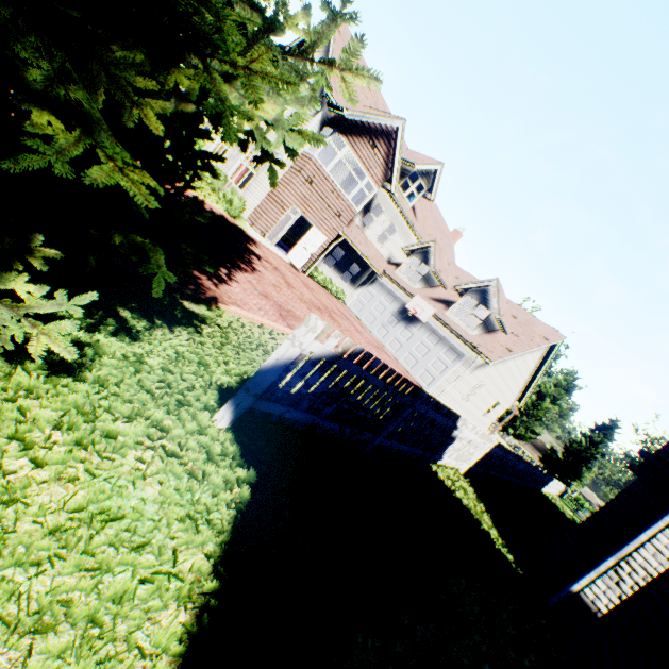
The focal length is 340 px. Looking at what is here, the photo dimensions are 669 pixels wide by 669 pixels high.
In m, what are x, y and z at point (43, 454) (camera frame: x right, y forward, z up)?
(-1.81, 2.10, -0.75)

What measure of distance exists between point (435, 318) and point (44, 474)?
752 inches

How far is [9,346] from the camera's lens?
7.47 ft

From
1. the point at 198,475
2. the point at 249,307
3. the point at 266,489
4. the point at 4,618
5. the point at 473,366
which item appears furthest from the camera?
the point at 473,366

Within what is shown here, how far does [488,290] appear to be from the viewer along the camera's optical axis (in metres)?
19.0

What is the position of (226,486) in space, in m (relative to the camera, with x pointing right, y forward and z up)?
(-0.84, 2.63, -1.18)

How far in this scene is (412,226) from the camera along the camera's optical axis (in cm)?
2274

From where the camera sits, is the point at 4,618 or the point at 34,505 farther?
the point at 34,505

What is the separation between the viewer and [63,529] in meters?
1.86

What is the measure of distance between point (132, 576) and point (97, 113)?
2.77m

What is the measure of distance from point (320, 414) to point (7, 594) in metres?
2.88

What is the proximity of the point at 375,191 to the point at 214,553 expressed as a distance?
19362 mm

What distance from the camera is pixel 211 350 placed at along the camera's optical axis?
226 inches

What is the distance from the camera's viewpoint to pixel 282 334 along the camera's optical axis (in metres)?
8.63

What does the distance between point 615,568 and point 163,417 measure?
7076mm

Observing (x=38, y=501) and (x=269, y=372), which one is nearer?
(x=38, y=501)

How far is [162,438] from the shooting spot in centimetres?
263

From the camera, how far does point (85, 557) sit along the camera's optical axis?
1.83m

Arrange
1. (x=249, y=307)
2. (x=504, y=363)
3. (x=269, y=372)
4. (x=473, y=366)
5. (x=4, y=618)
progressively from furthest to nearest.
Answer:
(x=504, y=363) > (x=473, y=366) > (x=249, y=307) > (x=269, y=372) > (x=4, y=618)

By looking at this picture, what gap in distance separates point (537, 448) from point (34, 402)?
76.7 meters

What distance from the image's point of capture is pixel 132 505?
7.27 feet

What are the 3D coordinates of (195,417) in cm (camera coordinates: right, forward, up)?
(-127, 309, -76)

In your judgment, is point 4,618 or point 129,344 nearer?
point 4,618
